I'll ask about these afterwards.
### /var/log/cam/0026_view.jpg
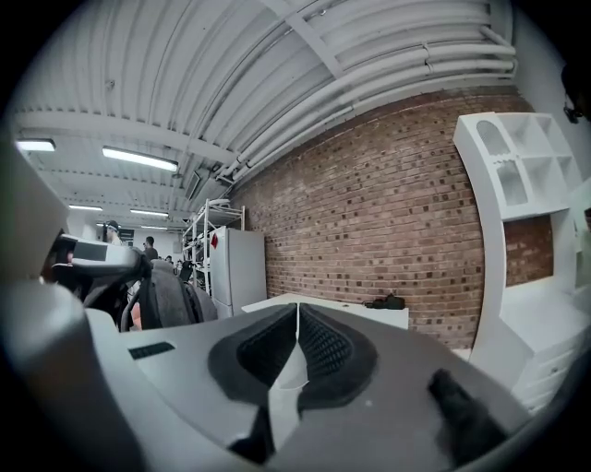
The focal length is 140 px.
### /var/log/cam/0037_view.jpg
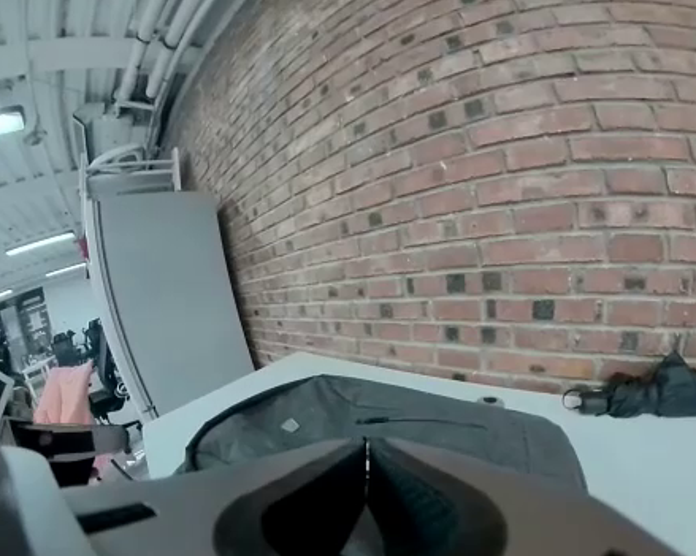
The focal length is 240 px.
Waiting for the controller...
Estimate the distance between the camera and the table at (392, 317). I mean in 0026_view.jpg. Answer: The camera is separated from the table at (392, 317) by 28.3 inches.
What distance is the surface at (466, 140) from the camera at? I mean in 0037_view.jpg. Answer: The camera's distance to the surface at (466, 140) comes out to 16.8 inches.
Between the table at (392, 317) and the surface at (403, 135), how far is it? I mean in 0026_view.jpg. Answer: The vector from the surface at (403, 135) to the table at (392, 317) has a length of 55.7 inches.
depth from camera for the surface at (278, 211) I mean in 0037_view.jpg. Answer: The surface at (278, 211) appears at a camera distance of 33.5 inches.
